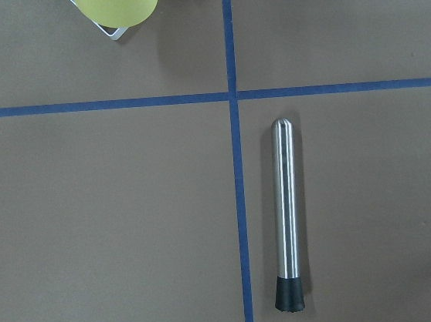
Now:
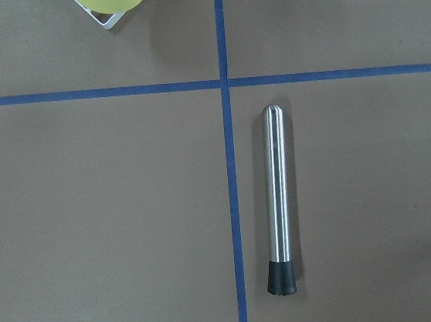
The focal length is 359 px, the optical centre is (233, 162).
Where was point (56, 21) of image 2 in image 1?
[62, 31]
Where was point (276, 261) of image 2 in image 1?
[285, 277]
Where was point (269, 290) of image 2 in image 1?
[277, 307]
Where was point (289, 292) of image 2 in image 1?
[297, 309]
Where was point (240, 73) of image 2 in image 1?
[249, 86]
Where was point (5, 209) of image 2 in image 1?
[10, 221]
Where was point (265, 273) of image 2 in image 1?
[272, 288]
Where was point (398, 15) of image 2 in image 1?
[409, 28]
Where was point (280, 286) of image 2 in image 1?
[288, 303]
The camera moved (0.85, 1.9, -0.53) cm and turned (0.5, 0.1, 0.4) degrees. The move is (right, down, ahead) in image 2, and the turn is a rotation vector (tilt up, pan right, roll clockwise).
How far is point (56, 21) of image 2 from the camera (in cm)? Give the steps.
Match in image 1: (62, 31)
Lens distortion: small
Corrected for the turn = (62, 31) rotated by (-0.5, -0.1, -0.4) degrees = (61, 36)
Disparity in y = 36 - 21 = 15 px
Pixels from centre = 36 - 162 = -126 px
Depth = (focal length * move down - pixels from centre * move ahead) / disparity = (359 * 1.9 - (-126) * (-0.53)) / 15 = (682.1 - 66.78) / 15 = 615.32 / 15 = 41.0 cm
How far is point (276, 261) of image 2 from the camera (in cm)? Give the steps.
Match in image 1: (285, 277)
Lens distortion: small
Corrected for the turn = (285, 277) rotated by (-0.5, -0.1, -0.4) degrees = (285, 280)
Disparity in y = 280 - 261 = 19 px
Pixels from centre = 280 - 162 = 118 px
Depth = (focal length * move down - pixels from centre * move ahead) / disparity = (359 * 1.9 - 118 * (-0.53)) / 19 = (682.1 - (-62.54)) / 19 = 744.64 / 19 = 39.2 cm
